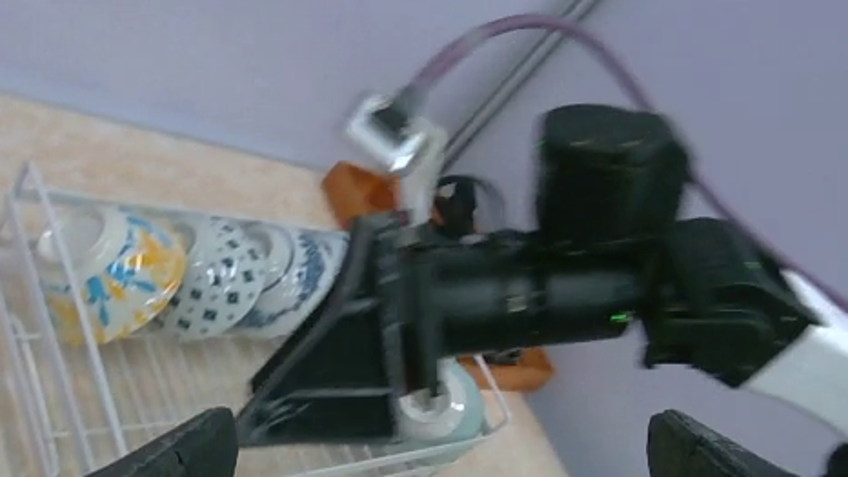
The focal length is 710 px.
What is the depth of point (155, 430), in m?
0.592
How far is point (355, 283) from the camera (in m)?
0.307
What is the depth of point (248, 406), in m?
0.315
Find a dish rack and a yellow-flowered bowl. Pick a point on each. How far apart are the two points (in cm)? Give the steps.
Dish rack: pixel (75, 425), depth ≈ 55.0 cm
Yellow-flowered bowl: pixel (128, 261), depth ≈ 50.7 cm
Offset in the image plane ≈ 13.7 cm
Depth offset = 55.0 - 50.7 = 4.3 cm
Total distance = √(offset in the image plane² + depth offset²) = √(13.7² + 4.3²) = 14.4 cm
